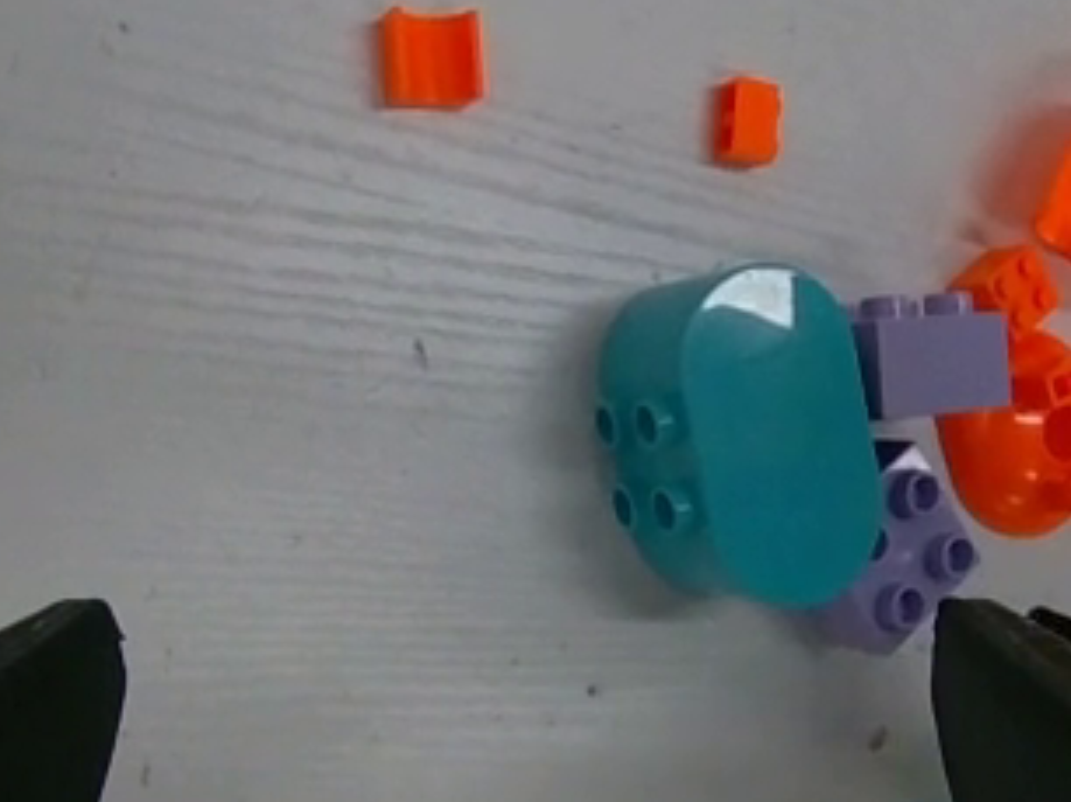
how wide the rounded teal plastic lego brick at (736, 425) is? 1.9 in
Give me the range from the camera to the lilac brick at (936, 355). 10.3 in
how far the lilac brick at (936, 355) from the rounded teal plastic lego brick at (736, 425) 1.9 in
